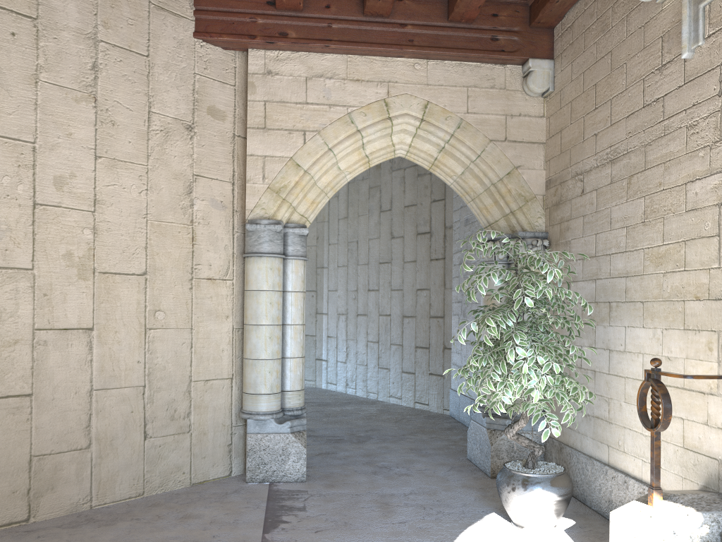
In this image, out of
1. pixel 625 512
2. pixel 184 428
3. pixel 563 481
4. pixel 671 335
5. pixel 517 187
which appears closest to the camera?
pixel 625 512

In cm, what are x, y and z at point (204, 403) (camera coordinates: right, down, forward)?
(-104, 69, 416)

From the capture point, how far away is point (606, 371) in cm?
360

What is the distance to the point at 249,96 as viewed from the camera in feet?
14.0

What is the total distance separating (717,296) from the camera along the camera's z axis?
2.68 metres

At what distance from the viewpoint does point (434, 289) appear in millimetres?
7234

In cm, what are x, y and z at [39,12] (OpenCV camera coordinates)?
(-174, -156, 338)

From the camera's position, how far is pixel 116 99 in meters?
3.70

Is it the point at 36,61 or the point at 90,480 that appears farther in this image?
the point at 90,480

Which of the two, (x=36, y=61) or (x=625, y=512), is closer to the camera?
(x=625, y=512)

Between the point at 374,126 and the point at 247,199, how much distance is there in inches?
40.0

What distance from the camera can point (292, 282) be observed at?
4.38 m

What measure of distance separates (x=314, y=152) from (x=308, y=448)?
2444 millimetres

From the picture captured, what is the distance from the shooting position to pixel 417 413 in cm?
705

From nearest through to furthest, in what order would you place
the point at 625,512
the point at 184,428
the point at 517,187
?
the point at 625,512 < the point at 184,428 < the point at 517,187

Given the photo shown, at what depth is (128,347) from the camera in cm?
376

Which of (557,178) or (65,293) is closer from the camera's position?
(65,293)

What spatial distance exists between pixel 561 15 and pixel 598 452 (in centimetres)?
285

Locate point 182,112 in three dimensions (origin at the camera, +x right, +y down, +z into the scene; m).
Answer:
(-1.15, -1.21, 4.03)

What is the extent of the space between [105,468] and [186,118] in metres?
2.23

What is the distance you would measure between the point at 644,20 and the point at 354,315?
578cm

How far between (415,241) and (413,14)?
11.5 feet

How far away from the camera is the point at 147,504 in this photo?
12.1 feet
